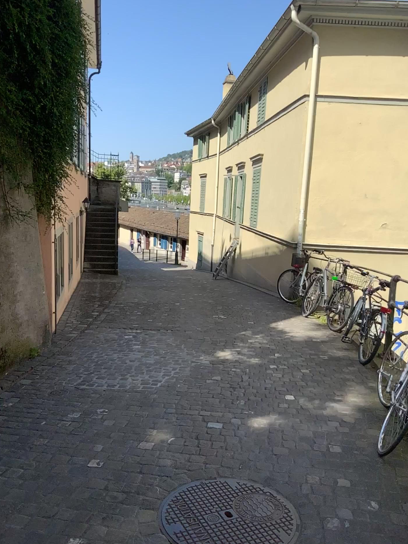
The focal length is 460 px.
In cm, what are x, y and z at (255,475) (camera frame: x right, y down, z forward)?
(30, 121, 275)

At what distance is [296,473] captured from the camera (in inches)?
110

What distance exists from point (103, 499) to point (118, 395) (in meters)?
1.55

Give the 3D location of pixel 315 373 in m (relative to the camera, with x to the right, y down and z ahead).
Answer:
(1.15, 1.04, 4.75)

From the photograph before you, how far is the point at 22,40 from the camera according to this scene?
4349 millimetres

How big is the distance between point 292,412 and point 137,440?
128cm

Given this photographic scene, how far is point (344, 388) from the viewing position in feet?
14.0

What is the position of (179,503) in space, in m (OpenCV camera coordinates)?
(-0.13, 1.22, 2.44)

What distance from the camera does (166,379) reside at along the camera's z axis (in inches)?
175

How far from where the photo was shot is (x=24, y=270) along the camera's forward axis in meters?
4.92

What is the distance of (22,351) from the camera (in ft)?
15.7

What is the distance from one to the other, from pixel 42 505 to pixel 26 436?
0.88 meters

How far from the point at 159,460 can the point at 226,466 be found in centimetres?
42

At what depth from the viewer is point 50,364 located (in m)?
4.76

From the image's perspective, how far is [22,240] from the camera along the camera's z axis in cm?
487

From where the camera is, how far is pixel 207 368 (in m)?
4.83

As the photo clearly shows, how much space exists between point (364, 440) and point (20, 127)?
4122mm

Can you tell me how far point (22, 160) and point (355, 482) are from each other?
396 cm
